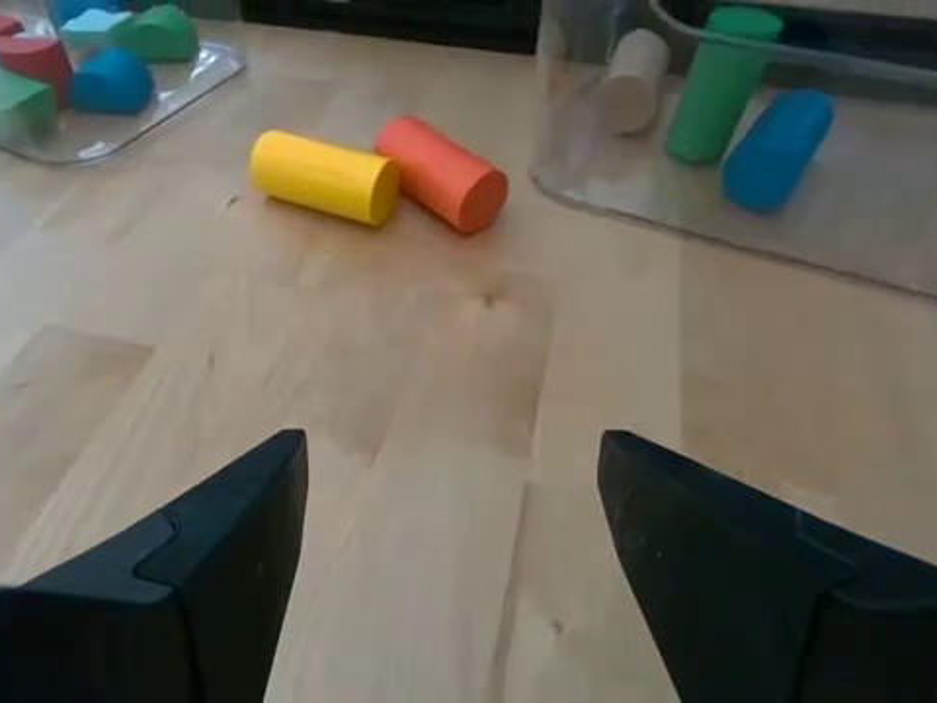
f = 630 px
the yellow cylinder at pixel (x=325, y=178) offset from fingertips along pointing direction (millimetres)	184
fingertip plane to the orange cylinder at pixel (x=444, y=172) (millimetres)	182
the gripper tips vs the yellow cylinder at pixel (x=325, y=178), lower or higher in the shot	lower
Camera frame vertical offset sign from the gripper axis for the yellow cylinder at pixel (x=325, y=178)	up
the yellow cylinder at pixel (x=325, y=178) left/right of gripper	left
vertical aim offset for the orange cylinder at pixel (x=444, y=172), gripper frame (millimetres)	up 37
